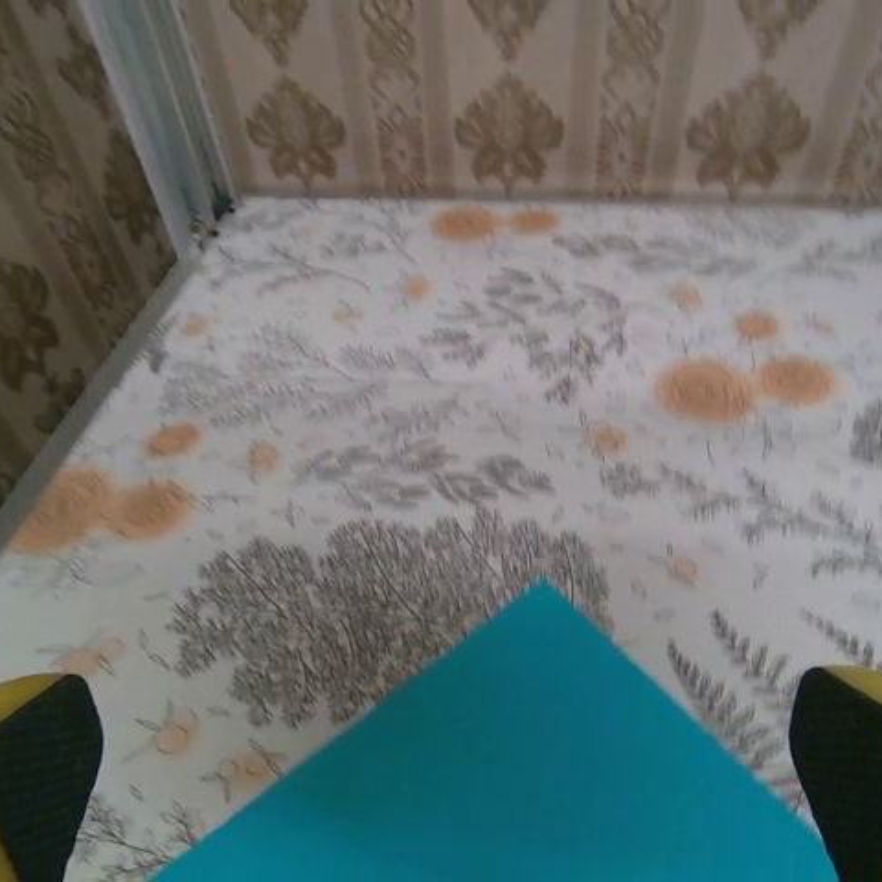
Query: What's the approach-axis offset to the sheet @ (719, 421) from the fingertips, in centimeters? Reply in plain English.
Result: Ignoring sideways offset, the sheet @ (719, 421) is ahead of the fingertips along the gripper's pointing direction by 20.8 centimeters.
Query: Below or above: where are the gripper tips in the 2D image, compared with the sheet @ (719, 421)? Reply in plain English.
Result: The gripper tips appear below the sheet @ (719, 421) in the 2D image.
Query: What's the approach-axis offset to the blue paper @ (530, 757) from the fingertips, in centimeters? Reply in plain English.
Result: Ignoring sideways offset, the blue paper @ (530, 757) is ahead of the fingertips along the gripper's pointing direction by 8.3 centimeters.
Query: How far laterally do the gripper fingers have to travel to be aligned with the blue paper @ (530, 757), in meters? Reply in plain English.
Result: The sideways correction needed to align the end effector with the blue paper @ (530, 757) is 0.028 meters right.
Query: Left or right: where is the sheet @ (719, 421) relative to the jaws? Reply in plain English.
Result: To grasp the sheet @ (719, 421), the jaws have to slide right.
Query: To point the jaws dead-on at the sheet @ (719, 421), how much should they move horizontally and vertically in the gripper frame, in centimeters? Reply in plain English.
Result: To line the gripper up with the sheet @ (719, 421) in its own frame, it should move 12.1 centimeters right and 5.3 centimeters down.
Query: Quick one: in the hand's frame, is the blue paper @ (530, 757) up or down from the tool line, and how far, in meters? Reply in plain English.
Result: The up/down move of the end effector in its own frame that lines it up with the blue paper @ (530, 757) is 0.108 meters down.
